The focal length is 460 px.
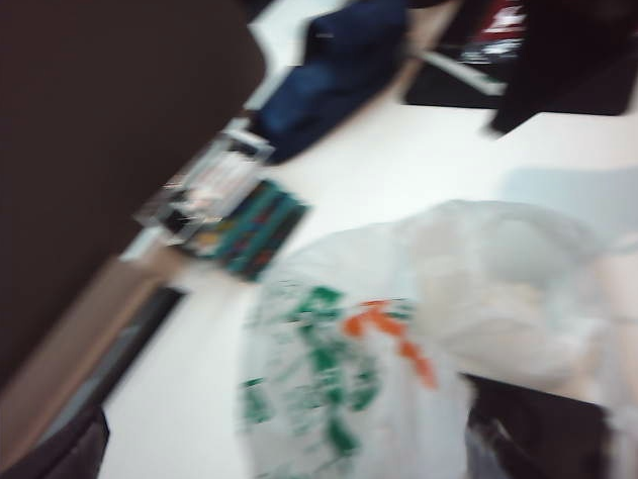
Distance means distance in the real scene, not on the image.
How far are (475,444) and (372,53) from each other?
0.628m

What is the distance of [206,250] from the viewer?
570 millimetres

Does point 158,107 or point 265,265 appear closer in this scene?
point 265,265

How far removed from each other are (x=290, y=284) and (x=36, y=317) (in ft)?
1.372

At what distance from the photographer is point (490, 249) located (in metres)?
0.378

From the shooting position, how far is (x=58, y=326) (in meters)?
0.588

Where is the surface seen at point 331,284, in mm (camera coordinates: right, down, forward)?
(9, 35, 355)

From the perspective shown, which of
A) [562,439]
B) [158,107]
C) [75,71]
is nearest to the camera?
[562,439]

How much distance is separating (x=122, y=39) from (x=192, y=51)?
0.104 meters

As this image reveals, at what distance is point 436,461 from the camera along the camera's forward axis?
177mm

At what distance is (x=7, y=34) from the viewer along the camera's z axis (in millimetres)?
496

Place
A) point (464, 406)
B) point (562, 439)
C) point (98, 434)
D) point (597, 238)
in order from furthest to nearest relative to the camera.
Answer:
point (597, 238)
point (562, 439)
point (464, 406)
point (98, 434)

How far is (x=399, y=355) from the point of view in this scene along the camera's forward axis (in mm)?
200

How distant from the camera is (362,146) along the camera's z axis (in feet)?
2.072

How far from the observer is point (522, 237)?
1.231ft

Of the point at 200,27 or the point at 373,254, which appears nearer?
the point at 373,254

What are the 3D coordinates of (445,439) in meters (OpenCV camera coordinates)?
(0.049, 0.078, 0.178)

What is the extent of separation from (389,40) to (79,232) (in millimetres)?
493

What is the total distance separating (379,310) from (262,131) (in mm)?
505

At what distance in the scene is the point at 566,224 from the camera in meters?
0.389

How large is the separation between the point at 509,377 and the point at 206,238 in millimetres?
379

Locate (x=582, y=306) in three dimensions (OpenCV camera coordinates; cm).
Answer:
(22.6, 5.8, 39.0)

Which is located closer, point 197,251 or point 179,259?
point 197,251
